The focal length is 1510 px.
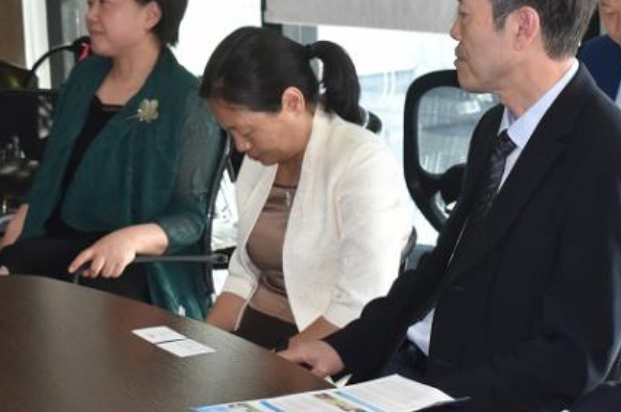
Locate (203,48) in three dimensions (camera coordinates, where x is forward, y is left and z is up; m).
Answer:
(6.42, 0.45, 0.66)

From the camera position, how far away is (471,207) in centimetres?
279

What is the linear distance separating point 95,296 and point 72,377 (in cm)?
58

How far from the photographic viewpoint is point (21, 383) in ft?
7.73

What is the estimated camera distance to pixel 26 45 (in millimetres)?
6991

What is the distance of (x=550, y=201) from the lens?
2559 mm

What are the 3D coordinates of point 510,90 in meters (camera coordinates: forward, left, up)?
(2.69, -0.35, 0.20)

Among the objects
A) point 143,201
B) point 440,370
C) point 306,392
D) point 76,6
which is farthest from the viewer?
point 76,6

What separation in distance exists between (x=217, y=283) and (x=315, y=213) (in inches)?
90.1

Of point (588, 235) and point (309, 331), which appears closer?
point (588, 235)

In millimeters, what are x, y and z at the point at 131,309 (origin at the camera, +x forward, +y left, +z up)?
(2835, 337, -195)

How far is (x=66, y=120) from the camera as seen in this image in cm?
419

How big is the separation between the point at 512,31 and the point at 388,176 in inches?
25.5

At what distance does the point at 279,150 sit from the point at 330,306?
368mm

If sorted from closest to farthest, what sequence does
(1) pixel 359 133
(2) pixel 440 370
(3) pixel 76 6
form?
(2) pixel 440 370
(1) pixel 359 133
(3) pixel 76 6

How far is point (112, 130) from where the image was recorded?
3973 mm

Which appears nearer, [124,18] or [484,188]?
[484,188]

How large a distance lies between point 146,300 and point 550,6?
157 cm

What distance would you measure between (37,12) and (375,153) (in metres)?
4.09

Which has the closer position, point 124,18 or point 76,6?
point 124,18

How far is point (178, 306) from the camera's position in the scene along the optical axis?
384cm

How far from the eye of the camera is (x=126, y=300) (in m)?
2.92

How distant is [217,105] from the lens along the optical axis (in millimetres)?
3265
